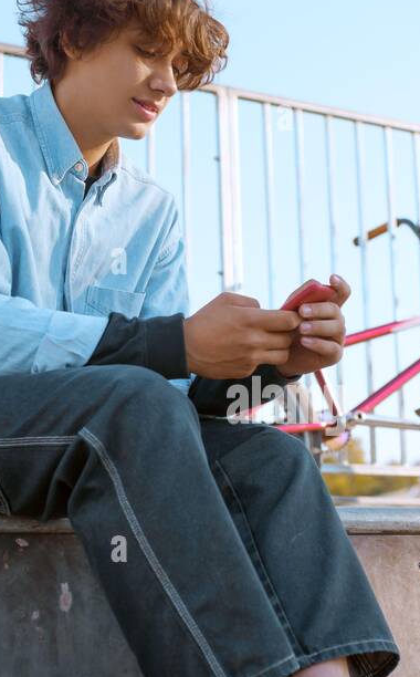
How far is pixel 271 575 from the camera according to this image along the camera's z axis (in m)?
1.61

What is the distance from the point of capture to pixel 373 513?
6.70ft

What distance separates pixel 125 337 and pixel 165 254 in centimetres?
54

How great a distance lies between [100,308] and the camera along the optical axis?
6.84 feet

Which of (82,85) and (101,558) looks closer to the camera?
(101,558)

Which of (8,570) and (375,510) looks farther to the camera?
(375,510)

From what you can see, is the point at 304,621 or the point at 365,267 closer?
the point at 304,621

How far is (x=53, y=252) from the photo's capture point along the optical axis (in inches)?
80.7

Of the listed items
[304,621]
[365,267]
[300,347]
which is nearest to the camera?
[304,621]

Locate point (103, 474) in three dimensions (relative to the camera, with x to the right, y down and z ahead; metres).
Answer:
(-0.14, 0.18, 1.57)

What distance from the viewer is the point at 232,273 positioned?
4545 mm

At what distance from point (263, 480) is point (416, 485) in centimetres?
341

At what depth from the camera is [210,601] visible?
1448mm

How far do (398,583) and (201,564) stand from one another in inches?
25.4

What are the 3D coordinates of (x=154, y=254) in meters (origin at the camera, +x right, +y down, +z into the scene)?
(-0.10, -0.15, 2.23)

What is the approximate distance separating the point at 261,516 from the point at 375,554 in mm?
395

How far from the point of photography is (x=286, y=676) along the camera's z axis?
1442 millimetres

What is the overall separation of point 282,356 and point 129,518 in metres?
0.37

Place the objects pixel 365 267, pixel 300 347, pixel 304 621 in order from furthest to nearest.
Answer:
pixel 365 267 → pixel 300 347 → pixel 304 621

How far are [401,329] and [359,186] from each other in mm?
718

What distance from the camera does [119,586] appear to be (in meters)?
1.50

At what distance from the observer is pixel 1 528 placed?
173 centimetres

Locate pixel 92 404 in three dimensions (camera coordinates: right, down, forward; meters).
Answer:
(-0.16, 0.09, 1.61)
